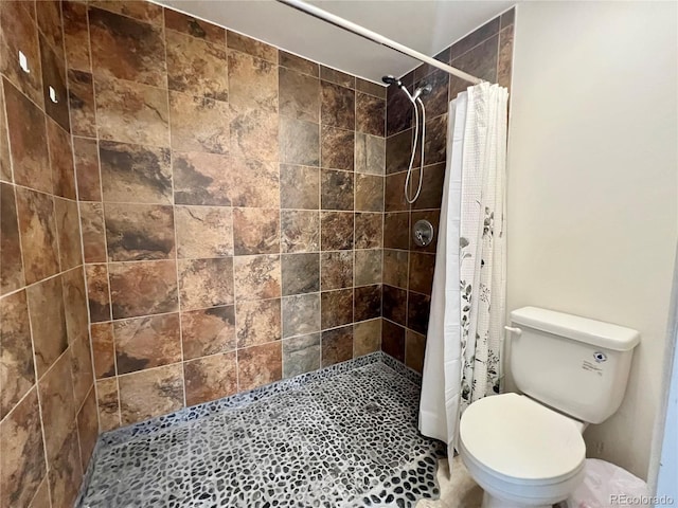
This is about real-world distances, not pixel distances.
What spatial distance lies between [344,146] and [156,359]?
184cm

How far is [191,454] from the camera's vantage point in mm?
1463

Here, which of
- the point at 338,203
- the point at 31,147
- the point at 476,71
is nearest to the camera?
the point at 31,147

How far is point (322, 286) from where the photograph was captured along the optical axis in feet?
6.87

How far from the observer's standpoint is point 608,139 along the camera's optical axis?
118 centimetres

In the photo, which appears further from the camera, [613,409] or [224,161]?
[224,161]

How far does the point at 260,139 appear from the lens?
1.77 m

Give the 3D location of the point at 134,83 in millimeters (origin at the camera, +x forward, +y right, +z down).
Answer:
(1437, -1050, -876)

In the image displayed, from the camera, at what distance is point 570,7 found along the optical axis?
49.9 inches

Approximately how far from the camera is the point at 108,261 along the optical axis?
146 cm

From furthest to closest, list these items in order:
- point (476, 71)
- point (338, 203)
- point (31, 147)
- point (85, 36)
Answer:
point (338, 203) > point (476, 71) > point (85, 36) > point (31, 147)

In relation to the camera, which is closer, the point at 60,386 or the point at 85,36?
the point at 60,386

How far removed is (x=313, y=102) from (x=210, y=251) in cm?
122

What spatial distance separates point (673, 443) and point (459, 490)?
1.29m

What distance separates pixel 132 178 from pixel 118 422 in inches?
52.6

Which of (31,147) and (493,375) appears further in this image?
(493,375)

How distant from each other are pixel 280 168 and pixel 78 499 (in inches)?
73.9

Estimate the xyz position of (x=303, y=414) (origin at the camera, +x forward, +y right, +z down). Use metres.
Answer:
(1.77, -0.22, 1.01)

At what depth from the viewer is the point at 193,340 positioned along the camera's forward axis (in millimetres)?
1678

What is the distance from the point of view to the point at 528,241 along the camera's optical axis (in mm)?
1456

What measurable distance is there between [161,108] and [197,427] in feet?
5.95

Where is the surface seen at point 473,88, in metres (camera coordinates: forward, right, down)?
(1.38, 0.66, -0.81)

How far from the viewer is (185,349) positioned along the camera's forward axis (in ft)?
5.46
